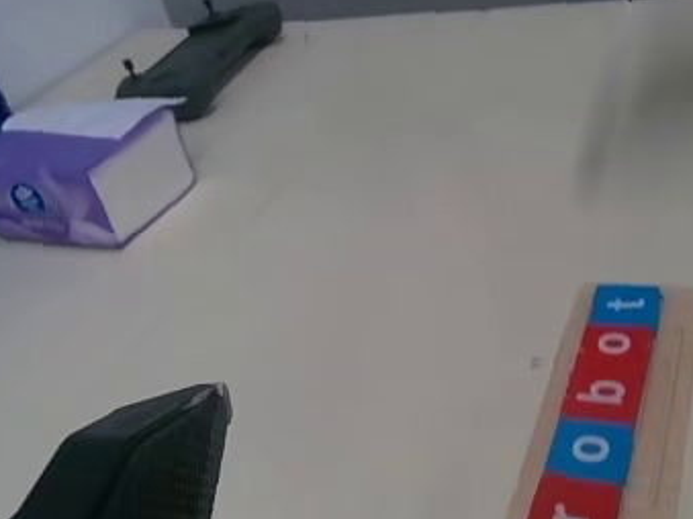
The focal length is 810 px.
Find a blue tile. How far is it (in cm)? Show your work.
Pixel: (587, 452)
Opposite edges: (552, 445), (629, 456)
Size in pixels = √((629 − 552)² + (456 − 445)²) = 78 px
Physical size ≈ 3.0 cm
Depth = focal length × physical size / size in pixels = 810 × 3.0 / 78 = 31.2 cm
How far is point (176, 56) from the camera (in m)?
0.737
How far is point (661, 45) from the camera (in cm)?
61.8
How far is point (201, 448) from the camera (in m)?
0.094
